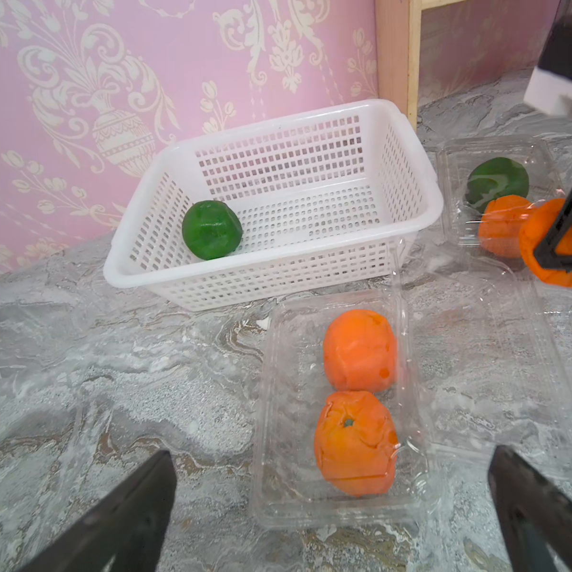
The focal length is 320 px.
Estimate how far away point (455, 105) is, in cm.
63.2
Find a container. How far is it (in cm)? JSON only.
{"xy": [325, 179], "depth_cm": 51.6}
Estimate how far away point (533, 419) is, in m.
0.279
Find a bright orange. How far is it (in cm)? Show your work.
Pixel: (357, 444)
Endpoints: (314, 443), (398, 443)
Apparent span = 398 - 314 = 84 px
Actual span ≈ 6.3 cm
Distance from the camera = focal length × actual span / apparent span = 320 × 6.3 / 84 = 24.0 cm
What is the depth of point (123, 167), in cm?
52.7
